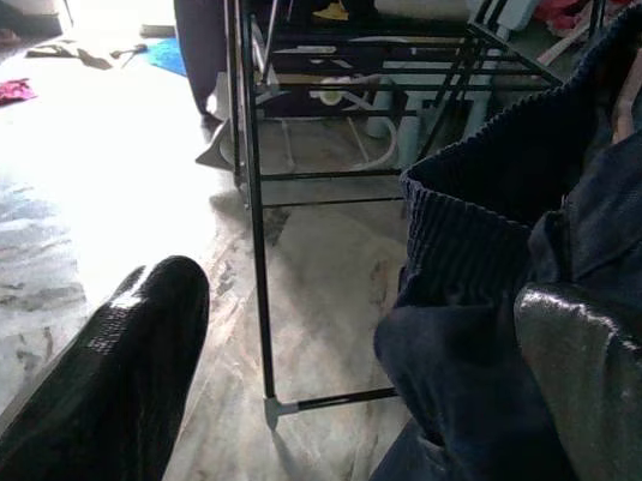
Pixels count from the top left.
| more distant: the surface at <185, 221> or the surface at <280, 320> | The surface at <185, 221> |
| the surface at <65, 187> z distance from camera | 1332 mm |
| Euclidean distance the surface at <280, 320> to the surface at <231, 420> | 241 mm |
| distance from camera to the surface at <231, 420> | 836 mm |
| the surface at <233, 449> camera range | 800 mm |
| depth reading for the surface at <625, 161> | 117 mm |
